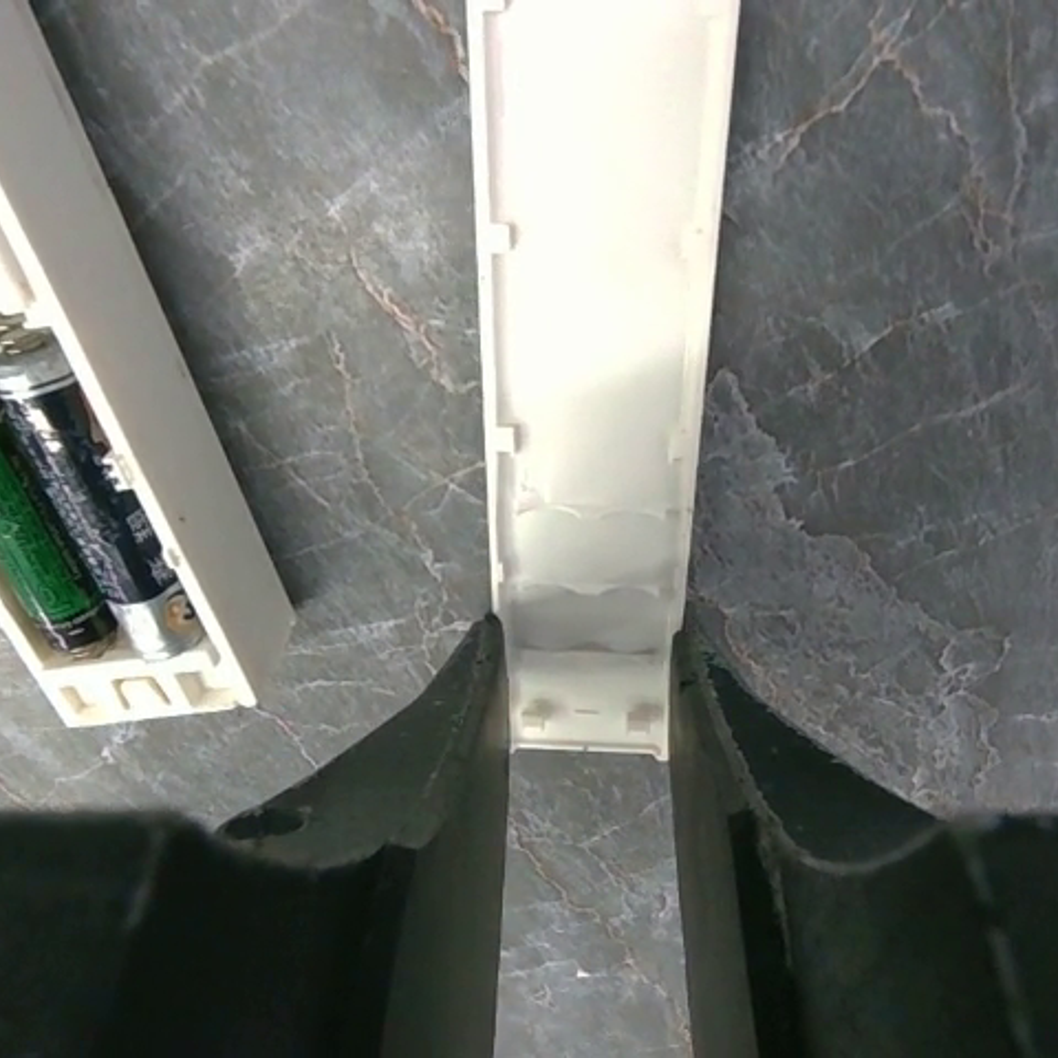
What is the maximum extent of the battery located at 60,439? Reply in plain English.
The longest visible dimension of the battery located at 60,439 is 43 mm.
